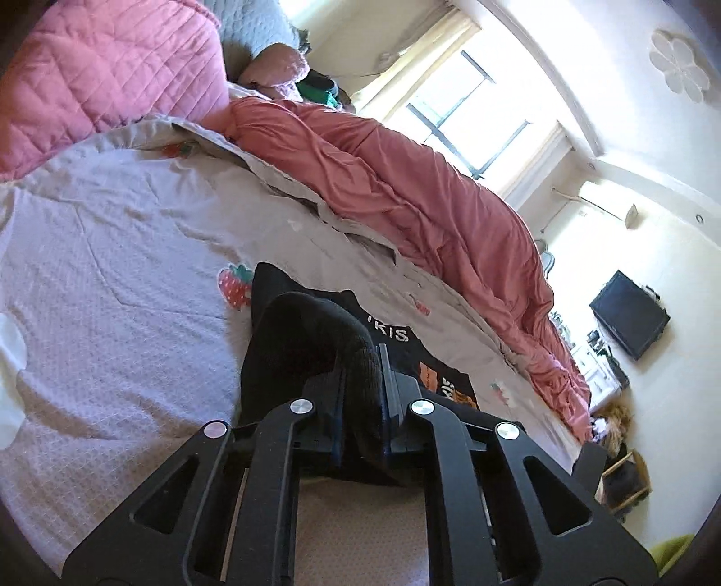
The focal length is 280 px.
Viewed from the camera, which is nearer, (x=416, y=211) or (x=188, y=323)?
(x=188, y=323)

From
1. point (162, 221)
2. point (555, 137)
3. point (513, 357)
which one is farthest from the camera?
point (555, 137)

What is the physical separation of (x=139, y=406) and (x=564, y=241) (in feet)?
11.821

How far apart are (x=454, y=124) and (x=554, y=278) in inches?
91.48

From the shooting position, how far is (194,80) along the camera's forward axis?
39.2 cm

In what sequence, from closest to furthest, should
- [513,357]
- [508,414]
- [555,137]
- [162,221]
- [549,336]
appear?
[162,221]
[508,414]
[513,357]
[549,336]
[555,137]

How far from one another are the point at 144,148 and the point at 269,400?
0.417 metres

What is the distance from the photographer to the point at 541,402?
77.2 cm

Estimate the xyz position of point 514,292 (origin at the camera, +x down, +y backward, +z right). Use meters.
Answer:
(0.018, -0.954, 0.591)

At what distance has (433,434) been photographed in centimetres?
6.5

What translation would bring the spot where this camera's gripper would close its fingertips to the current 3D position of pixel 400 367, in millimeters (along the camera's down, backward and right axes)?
(70, -225, 54)

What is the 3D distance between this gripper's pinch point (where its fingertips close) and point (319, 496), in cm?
11.7

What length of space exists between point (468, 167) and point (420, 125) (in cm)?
89.9

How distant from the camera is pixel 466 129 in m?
3.106

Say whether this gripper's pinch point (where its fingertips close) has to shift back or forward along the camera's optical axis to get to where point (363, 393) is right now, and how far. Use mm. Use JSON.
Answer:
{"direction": "back", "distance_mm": 44}

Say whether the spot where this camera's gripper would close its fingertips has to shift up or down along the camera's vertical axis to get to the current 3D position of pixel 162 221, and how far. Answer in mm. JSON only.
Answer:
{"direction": "up", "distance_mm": 111}

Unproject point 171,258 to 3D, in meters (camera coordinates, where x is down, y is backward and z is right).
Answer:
(-0.030, -0.232, -0.190)

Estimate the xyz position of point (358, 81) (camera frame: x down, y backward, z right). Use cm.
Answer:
(-197.7, -212.6, -2.0)

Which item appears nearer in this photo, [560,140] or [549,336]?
[549,336]

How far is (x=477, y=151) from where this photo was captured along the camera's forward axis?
3276mm

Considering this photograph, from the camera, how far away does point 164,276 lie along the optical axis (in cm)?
21.2

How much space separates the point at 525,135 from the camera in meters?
2.994

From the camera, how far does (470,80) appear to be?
2.700 m

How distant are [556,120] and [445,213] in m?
3.451

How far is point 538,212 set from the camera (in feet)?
9.643

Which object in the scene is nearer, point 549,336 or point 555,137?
point 549,336

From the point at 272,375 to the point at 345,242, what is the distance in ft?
1.521
